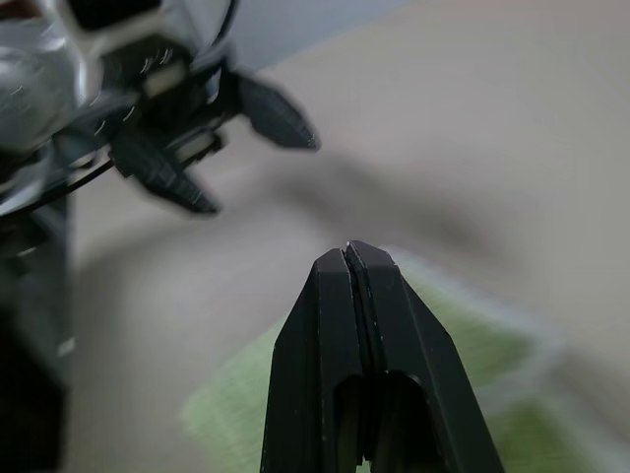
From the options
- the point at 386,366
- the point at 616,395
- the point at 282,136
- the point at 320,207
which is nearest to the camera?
the point at 386,366

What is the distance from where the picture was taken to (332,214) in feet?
0.945

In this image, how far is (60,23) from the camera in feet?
0.540

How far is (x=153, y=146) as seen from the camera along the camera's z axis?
6.79 inches

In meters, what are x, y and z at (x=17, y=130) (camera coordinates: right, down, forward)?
(-0.178, -0.064, 0.233)

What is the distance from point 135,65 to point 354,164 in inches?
7.65

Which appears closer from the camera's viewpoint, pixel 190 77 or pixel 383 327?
pixel 383 327

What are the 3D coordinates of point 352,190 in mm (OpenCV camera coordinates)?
(34, -36, 304)

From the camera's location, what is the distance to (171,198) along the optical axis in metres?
0.165

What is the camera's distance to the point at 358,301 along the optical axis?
7.2 cm

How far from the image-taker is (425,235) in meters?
0.242

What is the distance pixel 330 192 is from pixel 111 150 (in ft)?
0.561

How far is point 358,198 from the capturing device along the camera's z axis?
294 millimetres

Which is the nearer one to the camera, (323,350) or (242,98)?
(323,350)

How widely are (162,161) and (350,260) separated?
11.6cm

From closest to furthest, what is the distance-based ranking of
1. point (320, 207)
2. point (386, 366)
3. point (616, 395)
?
point (386, 366) < point (616, 395) < point (320, 207)

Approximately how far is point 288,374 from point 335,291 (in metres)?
0.018

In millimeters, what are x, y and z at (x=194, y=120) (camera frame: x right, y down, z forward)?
(-59, -59, 199)

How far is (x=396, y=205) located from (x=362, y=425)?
225 mm

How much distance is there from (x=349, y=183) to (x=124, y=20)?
190 mm

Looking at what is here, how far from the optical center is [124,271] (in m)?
0.323

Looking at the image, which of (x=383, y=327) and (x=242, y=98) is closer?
(x=383, y=327)

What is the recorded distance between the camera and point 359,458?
6.4 centimetres
